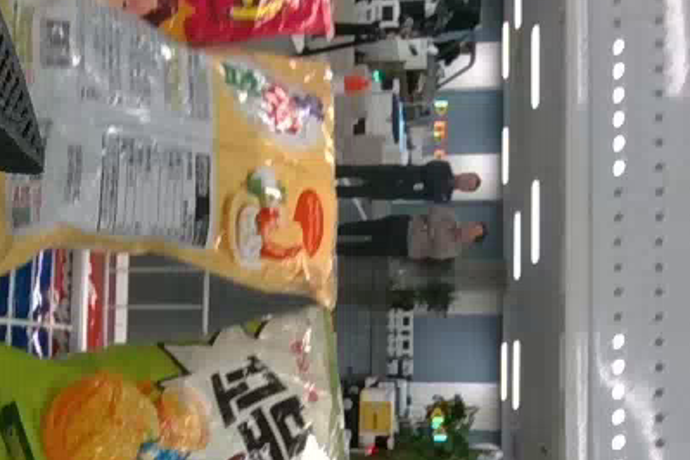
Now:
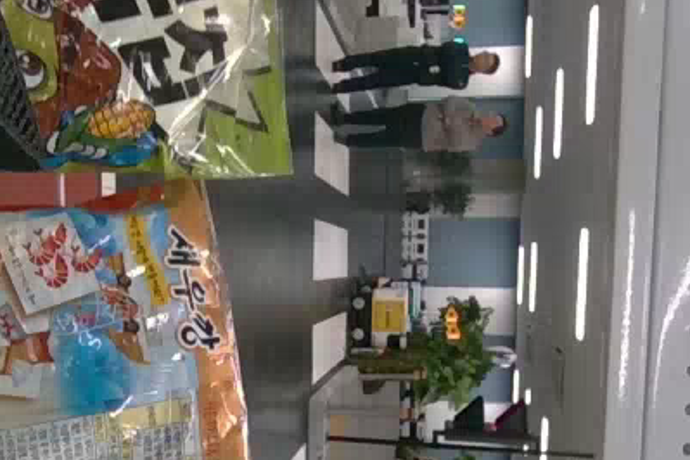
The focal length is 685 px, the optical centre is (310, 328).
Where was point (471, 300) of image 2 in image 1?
[456, 398]
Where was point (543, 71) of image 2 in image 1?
[519, 185]
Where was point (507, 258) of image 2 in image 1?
[491, 354]
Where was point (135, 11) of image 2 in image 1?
out of view
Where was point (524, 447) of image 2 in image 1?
out of view
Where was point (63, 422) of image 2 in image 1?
out of view
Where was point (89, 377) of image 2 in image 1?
out of view
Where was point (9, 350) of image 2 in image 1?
out of view
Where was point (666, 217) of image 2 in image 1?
out of view
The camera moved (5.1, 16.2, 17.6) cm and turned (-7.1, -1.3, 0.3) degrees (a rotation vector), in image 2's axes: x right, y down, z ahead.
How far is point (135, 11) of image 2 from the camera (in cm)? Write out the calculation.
Match in image 1: out of view, so can't triangulate
Estimated depth ~ 26.8 cm
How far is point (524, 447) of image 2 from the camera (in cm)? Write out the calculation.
Match in image 1: out of view, so can't triangulate
Estimated depth ~ 565.5 cm
